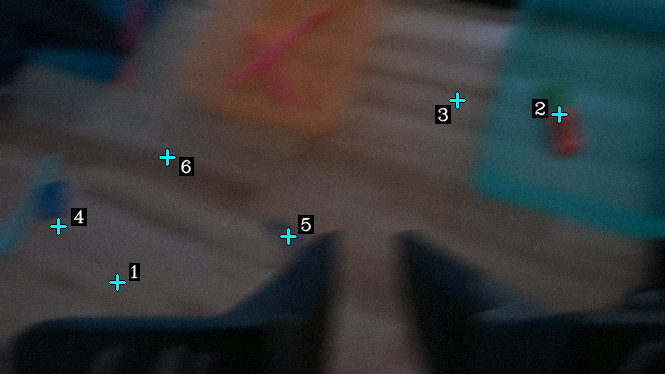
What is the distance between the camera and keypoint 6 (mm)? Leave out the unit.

428

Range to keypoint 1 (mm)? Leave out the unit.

382

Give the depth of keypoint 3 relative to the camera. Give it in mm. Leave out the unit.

399

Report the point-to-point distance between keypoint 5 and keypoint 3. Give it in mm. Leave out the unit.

253

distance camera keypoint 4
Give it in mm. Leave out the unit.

416

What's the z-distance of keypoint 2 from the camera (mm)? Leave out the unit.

363

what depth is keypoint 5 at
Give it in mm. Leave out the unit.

369

